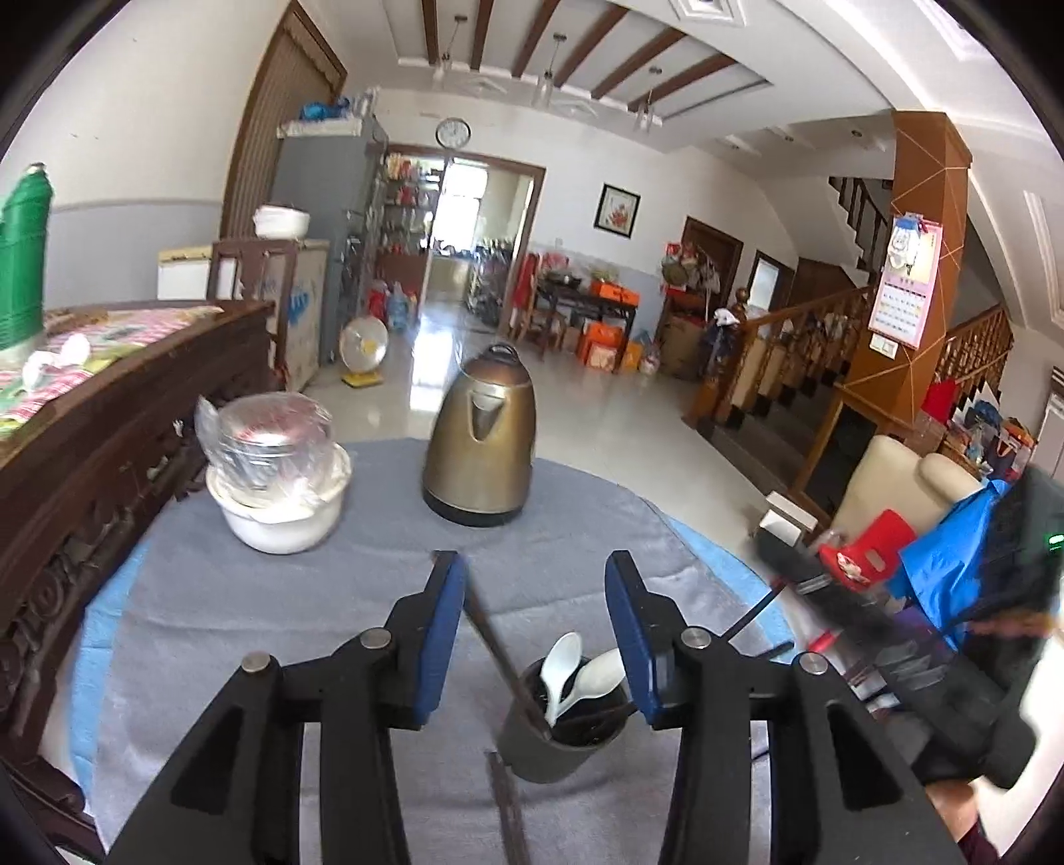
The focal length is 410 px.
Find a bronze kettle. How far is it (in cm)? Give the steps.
Position in the image: (479, 449)
Opposite edges: (469, 526), (495, 343)
Span in the image = √((495 - 469)² + (526 - 343)²) = 185 px
Actual span ≈ 24.0 cm
Depth = focal length · actual span / span in the image = 410 · 24.0 / 185 = 53.2 cm
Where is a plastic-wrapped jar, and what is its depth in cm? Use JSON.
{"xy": [276, 485], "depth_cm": 35.2}
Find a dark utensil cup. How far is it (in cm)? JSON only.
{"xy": [566, 739], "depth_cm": 23.1}
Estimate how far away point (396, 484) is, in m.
0.578
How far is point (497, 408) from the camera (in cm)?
49.1
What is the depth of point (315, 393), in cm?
209.0
